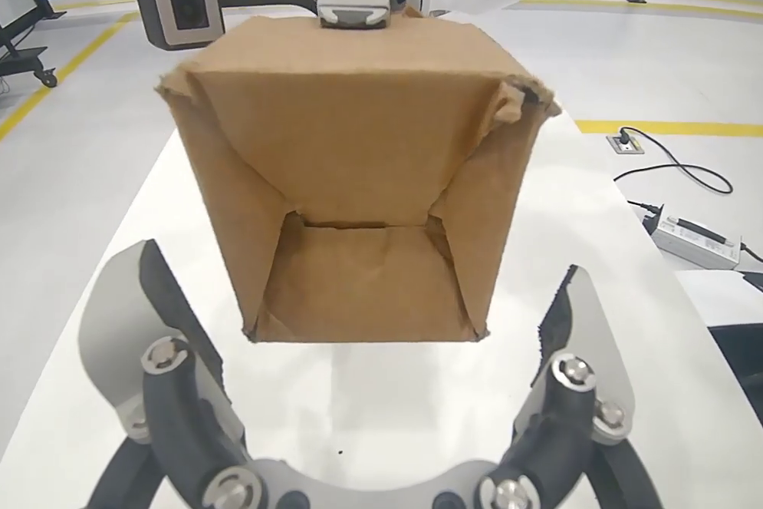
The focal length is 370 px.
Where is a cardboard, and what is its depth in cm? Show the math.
Position in the image: (358, 167)
Edge pixels: (197, 180), (521, 178)
Size in pixels = √((521 − 197)² + (180 − 178)²) = 324 px
Physical size ≈ 7.3 cm
Distance from the camera = focal length × physical size ÷ size in pixels = 370 × 7.3 ÷ 324 = 8.3 cm
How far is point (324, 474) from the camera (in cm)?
24.9
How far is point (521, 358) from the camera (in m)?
0.309
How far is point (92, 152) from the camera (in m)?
1.498
